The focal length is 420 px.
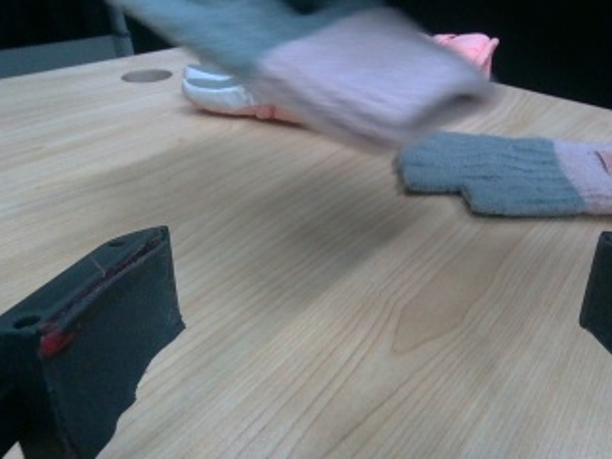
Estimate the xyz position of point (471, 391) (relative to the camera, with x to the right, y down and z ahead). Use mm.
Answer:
(57, 56, 139)

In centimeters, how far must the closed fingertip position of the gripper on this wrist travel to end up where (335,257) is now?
8.9

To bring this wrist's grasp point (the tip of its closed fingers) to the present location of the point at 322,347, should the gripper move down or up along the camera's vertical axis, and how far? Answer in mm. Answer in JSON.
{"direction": "down", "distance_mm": 38}

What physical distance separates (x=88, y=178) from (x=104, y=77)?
0.735ft

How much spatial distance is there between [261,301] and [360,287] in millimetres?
43

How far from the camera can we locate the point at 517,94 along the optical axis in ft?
1.312

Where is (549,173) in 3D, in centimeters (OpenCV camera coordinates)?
(15.4, -3.6, 24.9)

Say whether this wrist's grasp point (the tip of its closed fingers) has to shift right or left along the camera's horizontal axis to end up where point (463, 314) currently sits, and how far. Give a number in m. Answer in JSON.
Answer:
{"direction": "right", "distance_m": 0.046}

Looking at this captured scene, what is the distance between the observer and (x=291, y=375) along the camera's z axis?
146mm

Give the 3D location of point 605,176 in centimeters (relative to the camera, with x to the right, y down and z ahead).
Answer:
(18.3, -3.2, 23.7)

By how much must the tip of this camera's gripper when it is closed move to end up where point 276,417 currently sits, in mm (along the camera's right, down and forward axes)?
(-29, 54, 22)

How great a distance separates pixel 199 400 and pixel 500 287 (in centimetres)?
13.3

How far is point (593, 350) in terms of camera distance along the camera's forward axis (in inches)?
5.94

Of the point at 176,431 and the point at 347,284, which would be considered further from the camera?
the point at 347,284

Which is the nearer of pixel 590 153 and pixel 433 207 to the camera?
pixel 433 207

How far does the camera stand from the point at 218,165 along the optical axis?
0.278m

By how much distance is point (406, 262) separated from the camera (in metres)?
0.195

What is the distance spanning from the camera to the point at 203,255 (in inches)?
7.94

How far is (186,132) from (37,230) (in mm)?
133

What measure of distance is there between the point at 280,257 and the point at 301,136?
0.143 metres

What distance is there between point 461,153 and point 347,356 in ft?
0.597

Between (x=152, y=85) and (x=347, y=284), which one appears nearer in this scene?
(x=347, y=284)

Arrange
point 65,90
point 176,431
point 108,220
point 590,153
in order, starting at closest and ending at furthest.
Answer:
point 176,431 → point 108,220 → point 590,153 → point 65,90

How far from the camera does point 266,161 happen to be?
283 mm

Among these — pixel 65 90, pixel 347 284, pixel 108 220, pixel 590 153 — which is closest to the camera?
pixel 347 284

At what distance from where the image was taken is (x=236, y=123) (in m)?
0.336

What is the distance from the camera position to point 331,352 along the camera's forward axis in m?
0.154
